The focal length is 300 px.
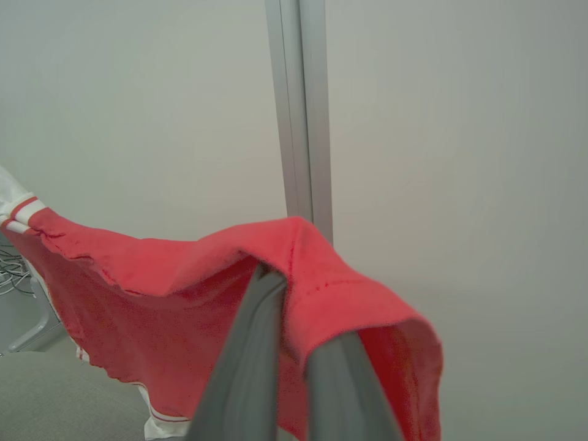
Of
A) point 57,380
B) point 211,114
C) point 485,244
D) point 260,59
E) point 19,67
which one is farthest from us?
point 19,67

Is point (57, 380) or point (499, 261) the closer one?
point (499, 261)

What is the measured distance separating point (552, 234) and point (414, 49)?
24.2 cm

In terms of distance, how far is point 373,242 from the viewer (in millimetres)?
395

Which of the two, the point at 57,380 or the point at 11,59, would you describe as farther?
the point at 11,59

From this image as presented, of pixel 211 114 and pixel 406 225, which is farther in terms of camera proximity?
pixel 211 114

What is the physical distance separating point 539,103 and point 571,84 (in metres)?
0.028

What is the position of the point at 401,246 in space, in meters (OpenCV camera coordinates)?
(0.137, 0.033, 0.380)

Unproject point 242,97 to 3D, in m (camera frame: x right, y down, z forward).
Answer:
(-0.068, -0.163, 0.392)

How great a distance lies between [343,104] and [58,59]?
50.6 centimetres

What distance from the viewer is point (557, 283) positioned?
320mm

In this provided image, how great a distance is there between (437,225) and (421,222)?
18mm

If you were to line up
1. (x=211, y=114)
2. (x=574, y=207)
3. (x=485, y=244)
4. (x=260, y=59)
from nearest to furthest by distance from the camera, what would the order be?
(x=574, y=207) → (x=485, y=244) → (x=260, y=59) → (x=211, y=114)

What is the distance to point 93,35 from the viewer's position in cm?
45.1

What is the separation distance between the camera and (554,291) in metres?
0.324

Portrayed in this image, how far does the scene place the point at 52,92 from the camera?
53.4 centimetres

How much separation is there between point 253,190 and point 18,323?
1.245 metres

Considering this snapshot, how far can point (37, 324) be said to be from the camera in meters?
1.089

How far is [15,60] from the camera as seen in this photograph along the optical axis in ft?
1.782

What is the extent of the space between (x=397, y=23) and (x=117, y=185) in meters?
0.521

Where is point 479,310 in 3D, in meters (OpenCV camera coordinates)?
(0.233, 0.113, 0.369)

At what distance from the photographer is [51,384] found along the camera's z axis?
46.0cm

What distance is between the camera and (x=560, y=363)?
1.153 feet
